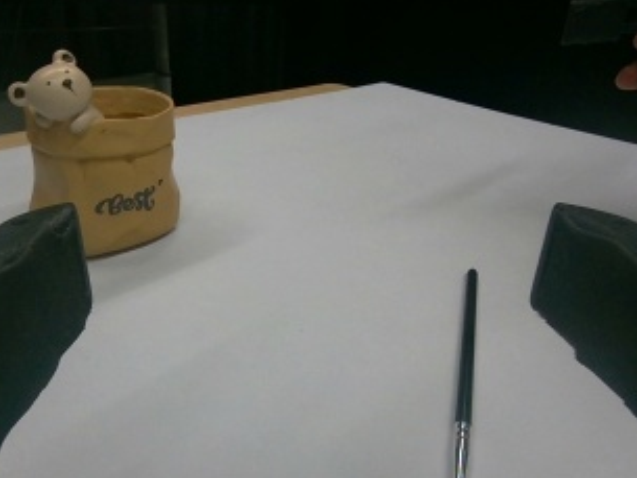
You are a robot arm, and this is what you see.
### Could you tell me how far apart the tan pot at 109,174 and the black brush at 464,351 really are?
Around 7.5 in.

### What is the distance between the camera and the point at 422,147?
Around 18.6 in.

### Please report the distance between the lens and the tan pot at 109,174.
Around 8.7 in.

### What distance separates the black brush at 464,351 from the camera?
Around 8.3 in.

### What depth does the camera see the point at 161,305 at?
Around 8.5 in.

